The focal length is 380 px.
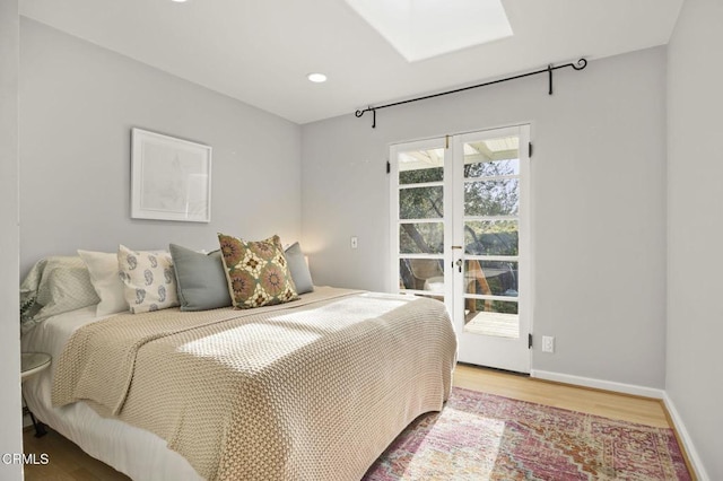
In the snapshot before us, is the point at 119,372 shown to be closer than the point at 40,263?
Yes

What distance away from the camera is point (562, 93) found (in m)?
2.84

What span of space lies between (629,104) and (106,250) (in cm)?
370

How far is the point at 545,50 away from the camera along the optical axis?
2.62 metres

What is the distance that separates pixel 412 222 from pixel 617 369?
191 cm

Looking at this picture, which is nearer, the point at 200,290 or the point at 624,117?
the point at 200,290

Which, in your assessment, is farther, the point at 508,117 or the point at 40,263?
the point at 508,117

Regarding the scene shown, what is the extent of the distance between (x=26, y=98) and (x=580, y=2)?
10.4ft

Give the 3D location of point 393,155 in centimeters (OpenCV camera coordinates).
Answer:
(31, -82, 363)

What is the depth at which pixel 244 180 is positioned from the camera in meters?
3.56

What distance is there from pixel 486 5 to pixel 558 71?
0.81 m

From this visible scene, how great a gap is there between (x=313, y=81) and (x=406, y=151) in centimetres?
105

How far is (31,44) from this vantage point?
2193 mm

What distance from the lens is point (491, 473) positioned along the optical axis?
175 centimetres

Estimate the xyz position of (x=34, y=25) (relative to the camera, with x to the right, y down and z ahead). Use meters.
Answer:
(-1.91, -1.26, 2.21)

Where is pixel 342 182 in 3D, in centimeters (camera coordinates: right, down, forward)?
(-19, -60, 392)

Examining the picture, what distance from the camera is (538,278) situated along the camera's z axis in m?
2.93

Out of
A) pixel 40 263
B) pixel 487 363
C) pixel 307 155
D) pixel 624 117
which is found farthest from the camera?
pixel 307 155

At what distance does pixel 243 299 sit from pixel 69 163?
140 cm

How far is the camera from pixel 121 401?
1512 millimetres

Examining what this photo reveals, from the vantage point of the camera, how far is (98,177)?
2508mm

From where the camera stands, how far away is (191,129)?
3.08m

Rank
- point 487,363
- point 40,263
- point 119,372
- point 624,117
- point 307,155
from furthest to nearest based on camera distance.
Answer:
1. point 307,155
2. point 487,363
3. point 624,117
4. point 40,263
5. point 119,372
